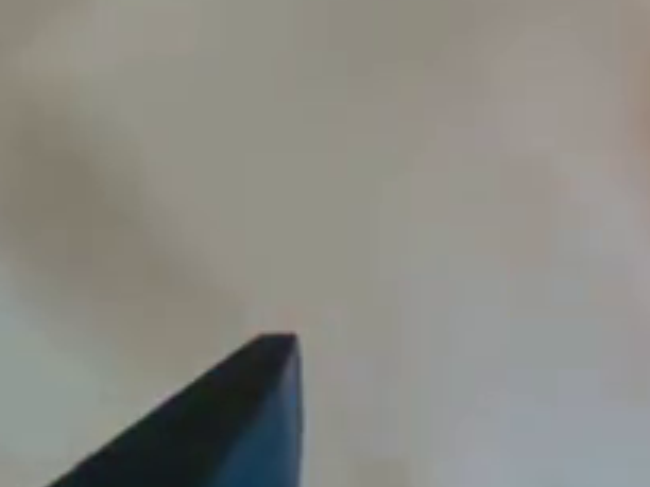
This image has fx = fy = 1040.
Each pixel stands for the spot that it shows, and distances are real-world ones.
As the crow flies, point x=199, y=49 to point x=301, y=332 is 4 in.
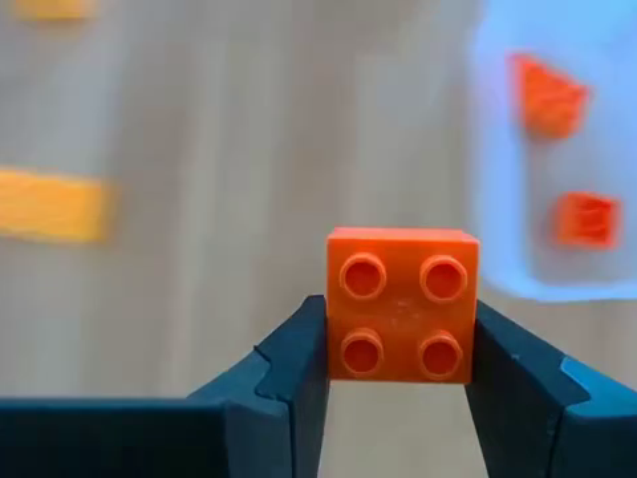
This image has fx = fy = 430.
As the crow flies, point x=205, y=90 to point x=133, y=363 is 6 in.
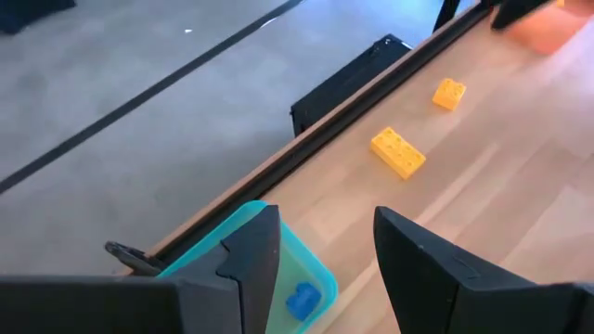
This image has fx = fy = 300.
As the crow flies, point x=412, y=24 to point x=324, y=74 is 26 in.
